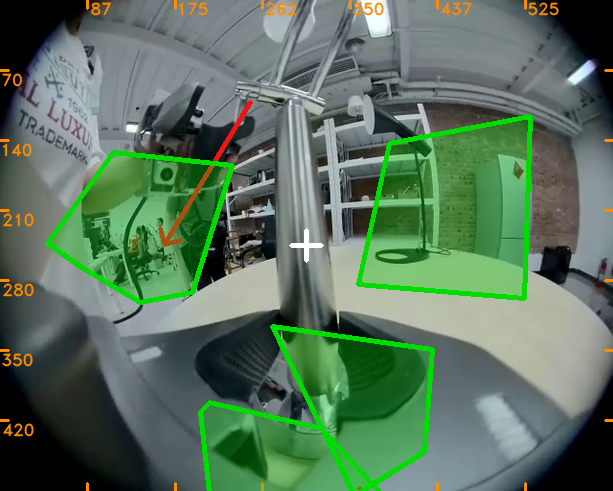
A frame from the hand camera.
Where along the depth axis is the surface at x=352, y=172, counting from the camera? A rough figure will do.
5 feet
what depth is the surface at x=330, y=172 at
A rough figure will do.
4 feet
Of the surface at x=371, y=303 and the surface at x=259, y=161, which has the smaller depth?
the surface at x=371, y=303
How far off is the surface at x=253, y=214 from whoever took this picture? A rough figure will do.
7 feet
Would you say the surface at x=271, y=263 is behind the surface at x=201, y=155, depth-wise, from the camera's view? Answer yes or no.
yes
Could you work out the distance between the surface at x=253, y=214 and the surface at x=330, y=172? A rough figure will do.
4 feet
